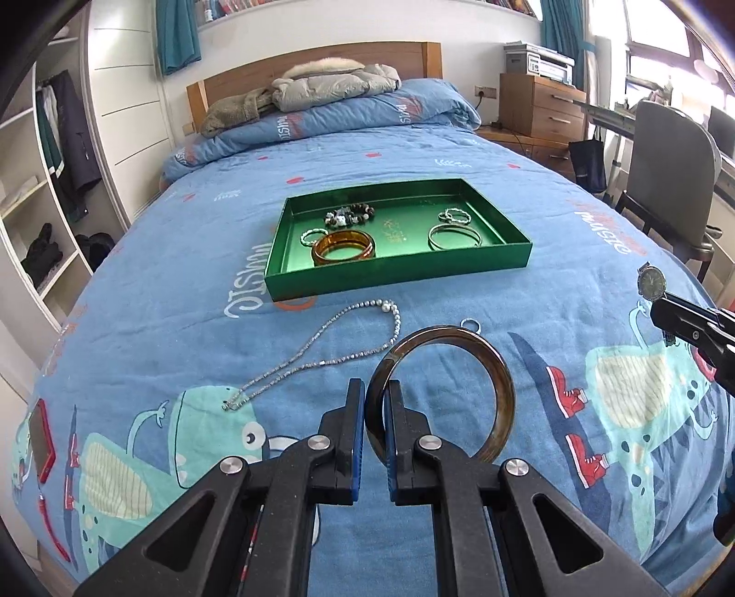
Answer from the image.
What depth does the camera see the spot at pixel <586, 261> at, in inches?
12.1 inches
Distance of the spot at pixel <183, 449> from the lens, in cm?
18.5 centimetres
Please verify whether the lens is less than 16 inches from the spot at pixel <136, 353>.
yep
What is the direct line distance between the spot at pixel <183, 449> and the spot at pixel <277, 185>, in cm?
57.7 centimetres
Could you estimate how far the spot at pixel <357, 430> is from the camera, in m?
0.087 metres
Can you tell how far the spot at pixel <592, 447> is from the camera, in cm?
15.6 centimetres
